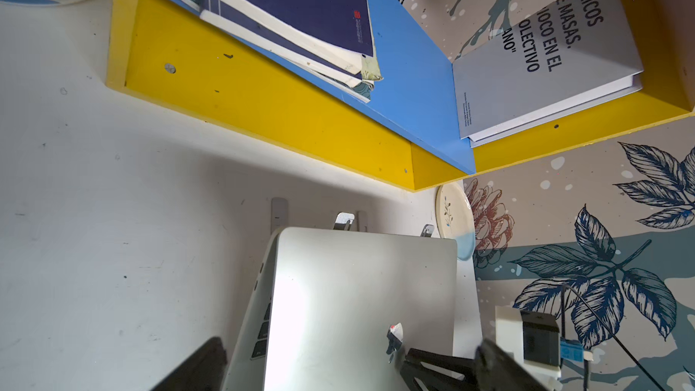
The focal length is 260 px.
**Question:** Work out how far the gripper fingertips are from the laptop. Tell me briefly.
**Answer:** Looks like 14.7cm.

